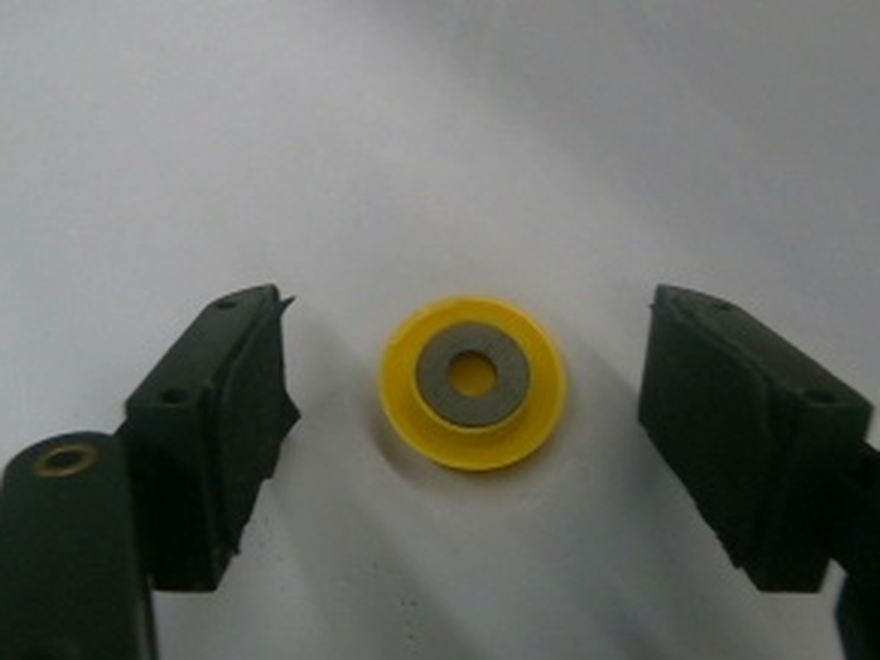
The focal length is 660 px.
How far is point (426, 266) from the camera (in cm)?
12.1
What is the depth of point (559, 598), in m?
0.094
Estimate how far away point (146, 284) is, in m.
0.121
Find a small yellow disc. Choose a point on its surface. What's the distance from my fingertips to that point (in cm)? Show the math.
Where the fingertips would meet: pixel (463, 366), depth ≈ 11.2 cm
Small yellow disc: pixel (489, 444), depth ≈ 9.9 cm
Ahead = object depth - fingertip depth = 9.9 - 11.2 = -1.3 cm
Right of the fingertips ≈ 0.3 cm
Down from the fingertips ≈ 1.1 cm
Total distance = √(ahead² + right² + down²) = √((-1.3)² + 0.3² + 1.1²) = 1.7 cm
